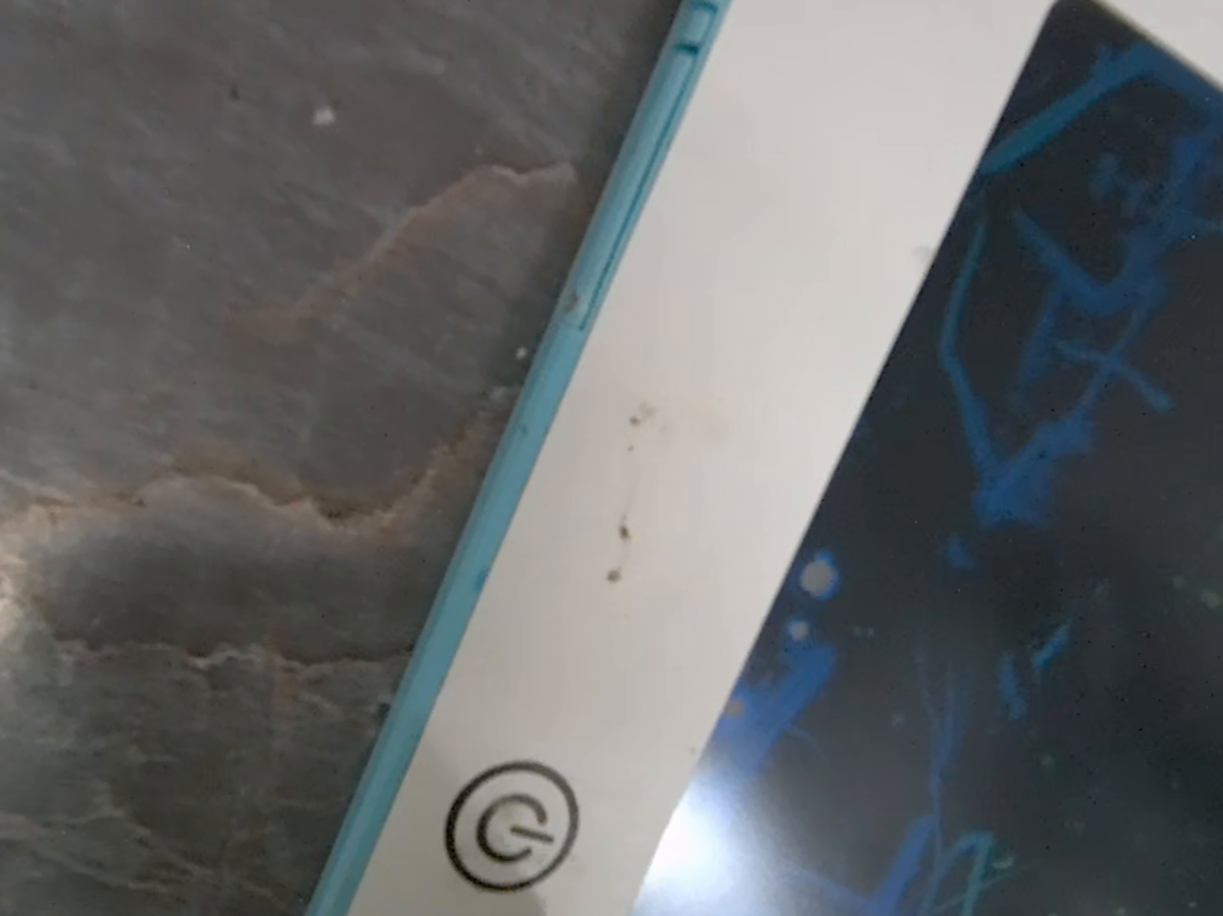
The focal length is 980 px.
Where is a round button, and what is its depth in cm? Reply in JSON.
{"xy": [517, 815], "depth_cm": 9.2}
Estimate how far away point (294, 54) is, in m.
0.077
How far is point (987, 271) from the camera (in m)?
0.089
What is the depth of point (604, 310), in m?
0.083
